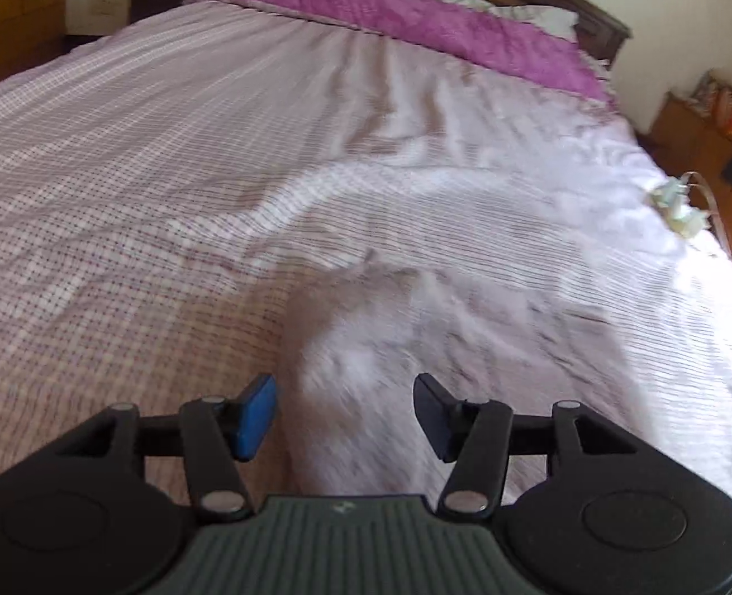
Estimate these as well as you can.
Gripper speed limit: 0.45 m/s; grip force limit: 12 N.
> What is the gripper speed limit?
0.45 m/s
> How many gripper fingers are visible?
Two fingers
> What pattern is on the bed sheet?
The bed sheet has a small checked pattern.
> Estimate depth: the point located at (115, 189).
29 cm
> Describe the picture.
A black two-fingered gripper is held over a crumpled pale cloth on a bed with a light checked sheet and bright pink-purple fabric at the far end.
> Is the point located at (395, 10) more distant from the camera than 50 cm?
Yes
